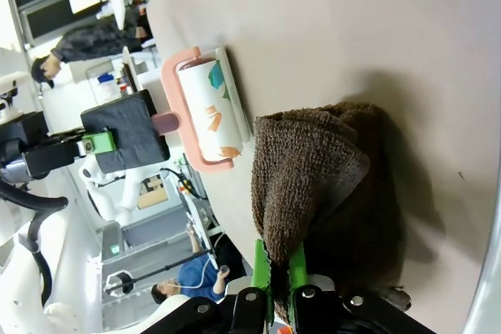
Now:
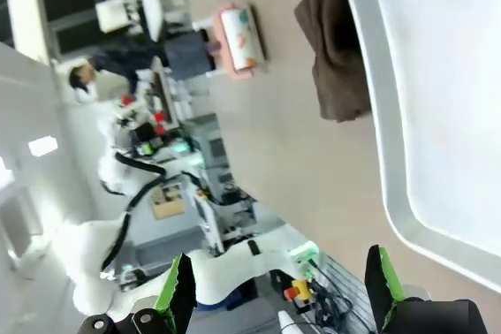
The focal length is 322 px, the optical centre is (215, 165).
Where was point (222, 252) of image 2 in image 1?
[209, 249]
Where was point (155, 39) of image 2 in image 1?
[120, 26]
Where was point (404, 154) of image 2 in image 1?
out of view
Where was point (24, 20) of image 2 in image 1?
out of view
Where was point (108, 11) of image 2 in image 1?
out of view
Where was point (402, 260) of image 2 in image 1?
out of view
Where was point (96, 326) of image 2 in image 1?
on the gripper
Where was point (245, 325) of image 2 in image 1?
hidden
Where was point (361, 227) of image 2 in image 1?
out of view
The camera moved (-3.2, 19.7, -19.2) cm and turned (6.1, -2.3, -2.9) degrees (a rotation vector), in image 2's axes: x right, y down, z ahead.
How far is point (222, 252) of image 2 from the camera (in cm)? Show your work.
In image 1: (209, 249)
Lens distortion: small
Corrected for the turn = (209, 249) rotated by (-6.1, 2.3, 2.9) degrees = (217, 287)
Disparity in y = 287 - 252 = 35 px
Pixels from centre = 287 - 165 = 122 px
Depth = (focal length * move down - pixels from centre * move ahead) / disparity = (322 * 19.7 - 122 * (-19.2)) / 35 = (6343.4 - (-2342.4)) / 35 = 8685.8 / 35 = 248.2 cm
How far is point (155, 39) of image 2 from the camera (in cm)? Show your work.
In image 1: (120, 26)
Lens distortion: too large to triangulate
Depth by eye: about 188.1 cm
